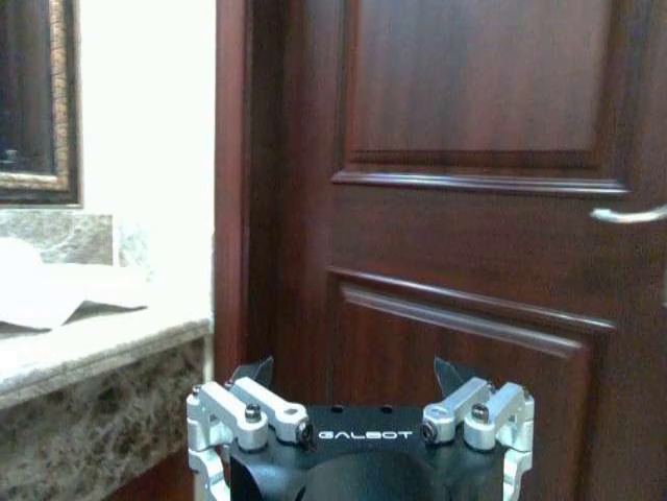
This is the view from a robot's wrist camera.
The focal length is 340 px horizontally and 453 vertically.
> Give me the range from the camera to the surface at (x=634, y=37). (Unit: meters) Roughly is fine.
0.40 meters
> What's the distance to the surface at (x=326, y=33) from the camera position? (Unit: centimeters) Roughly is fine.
61 centimeters
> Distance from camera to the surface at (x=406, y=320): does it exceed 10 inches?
yes
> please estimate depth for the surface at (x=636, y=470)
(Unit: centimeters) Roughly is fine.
41 centimeters
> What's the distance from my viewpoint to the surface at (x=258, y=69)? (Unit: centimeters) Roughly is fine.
62 centimeters
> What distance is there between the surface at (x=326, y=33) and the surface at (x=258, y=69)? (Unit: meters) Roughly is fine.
0.13 meters
